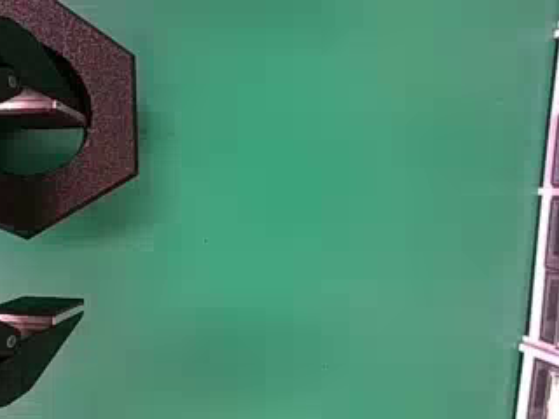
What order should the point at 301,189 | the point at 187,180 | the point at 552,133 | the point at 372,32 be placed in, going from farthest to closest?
1. the point at 552,133
2. the point at 372,32
3. the point at 301,189
4. the point at 187,180

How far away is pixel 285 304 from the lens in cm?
26.6

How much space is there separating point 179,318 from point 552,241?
1.250ft

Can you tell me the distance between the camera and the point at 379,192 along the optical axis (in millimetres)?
308

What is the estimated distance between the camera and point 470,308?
0.376 m

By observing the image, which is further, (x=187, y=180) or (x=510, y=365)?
(x=510, y=365)

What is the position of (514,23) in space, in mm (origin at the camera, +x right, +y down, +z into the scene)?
(220, -175, 373)

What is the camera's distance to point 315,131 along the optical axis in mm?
271

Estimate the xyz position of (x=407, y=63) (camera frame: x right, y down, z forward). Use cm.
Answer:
(10.2, -11.8, 31.3)

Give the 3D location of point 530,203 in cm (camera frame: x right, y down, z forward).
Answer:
(25.7, -0.6, 40.9)

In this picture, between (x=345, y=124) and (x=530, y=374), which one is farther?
(x=530, y=374)

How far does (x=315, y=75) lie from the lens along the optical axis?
0.880ft

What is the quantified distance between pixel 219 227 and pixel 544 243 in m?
0.354

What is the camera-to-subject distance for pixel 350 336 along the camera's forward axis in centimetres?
30.2

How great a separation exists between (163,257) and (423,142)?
23.5 centimetres

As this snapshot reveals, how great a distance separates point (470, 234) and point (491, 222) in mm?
31

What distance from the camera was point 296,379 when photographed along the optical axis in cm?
27.8

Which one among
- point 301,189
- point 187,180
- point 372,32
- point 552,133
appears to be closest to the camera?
point 187,180

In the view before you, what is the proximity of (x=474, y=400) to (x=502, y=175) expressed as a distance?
0.225m

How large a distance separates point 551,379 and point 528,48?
32.9 centimetres

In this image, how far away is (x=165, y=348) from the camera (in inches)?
8.79

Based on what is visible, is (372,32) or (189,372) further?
(372,32)

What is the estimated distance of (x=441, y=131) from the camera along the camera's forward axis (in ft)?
1.114
